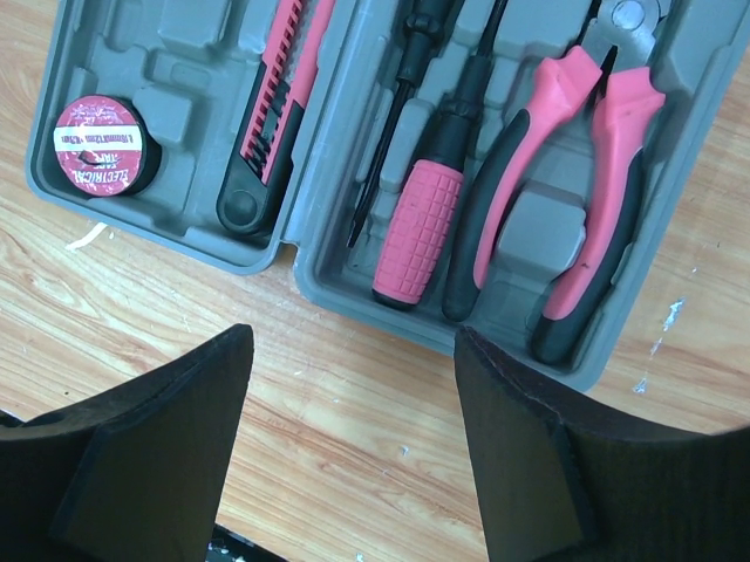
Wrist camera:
If a spotlight crossed the photo starting at the left edge, would it light the grey plastic tool case at (181, 57) after or before lighting the centre?
Before
If someone said the pink-handled screwdriver at (417, 231) is to the right of the pink label at (97, 131) in this photo, would they be right?
Yes
To crop this photo so the pink label at (97, 131) stays in but the pink-handled screwdriver at (417, 231) is cut off, which side should I trim from, right or left?
Right
To set a cup down right next to the grey plastic tool case at (181, 57), which side of the image should it go on, left or right?
Left
